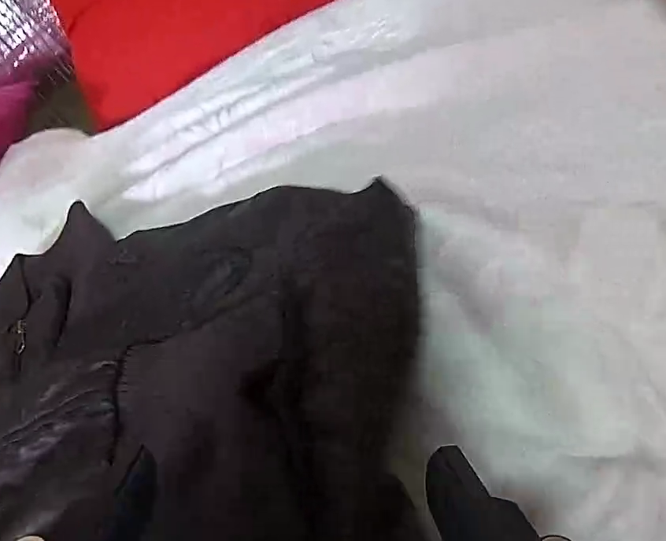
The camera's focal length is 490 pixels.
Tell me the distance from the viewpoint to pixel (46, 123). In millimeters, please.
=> roughly 722 millimeters
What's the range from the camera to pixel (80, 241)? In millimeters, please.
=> roughly 342 millimeters
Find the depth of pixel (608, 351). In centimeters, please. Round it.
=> roughly 16 centimeters
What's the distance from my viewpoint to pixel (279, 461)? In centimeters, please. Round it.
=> roughly 13 centimeters
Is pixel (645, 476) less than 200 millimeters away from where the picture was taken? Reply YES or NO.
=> YES
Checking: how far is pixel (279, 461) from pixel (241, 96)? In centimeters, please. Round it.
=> roughly 36 centimeters
